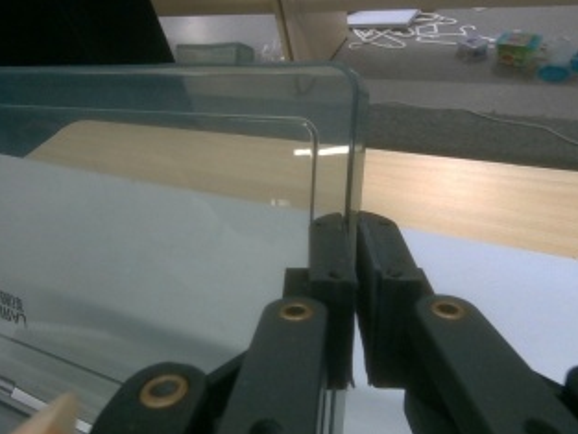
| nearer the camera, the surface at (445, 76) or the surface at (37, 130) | The surface at (37, 130) |
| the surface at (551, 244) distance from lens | 238 mm |
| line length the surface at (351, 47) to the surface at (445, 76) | 540 mm |
